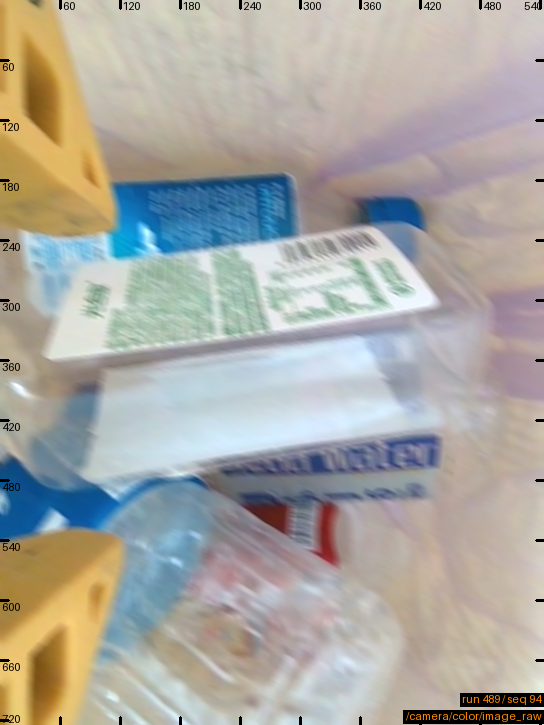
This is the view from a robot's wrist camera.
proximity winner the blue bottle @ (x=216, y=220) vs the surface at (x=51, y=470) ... The surface at (x=51, y=470).
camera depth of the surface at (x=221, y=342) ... 0.123 m.
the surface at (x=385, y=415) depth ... 0.135 m.
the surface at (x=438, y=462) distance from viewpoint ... 0.163 m.
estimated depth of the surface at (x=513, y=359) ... 0.151 m.
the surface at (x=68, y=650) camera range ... 0.070 m.
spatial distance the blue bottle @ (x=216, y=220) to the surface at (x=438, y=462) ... 0.111 m.
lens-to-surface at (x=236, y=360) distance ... 0.125 m.
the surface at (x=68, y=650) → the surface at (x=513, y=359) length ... 0.137 m.
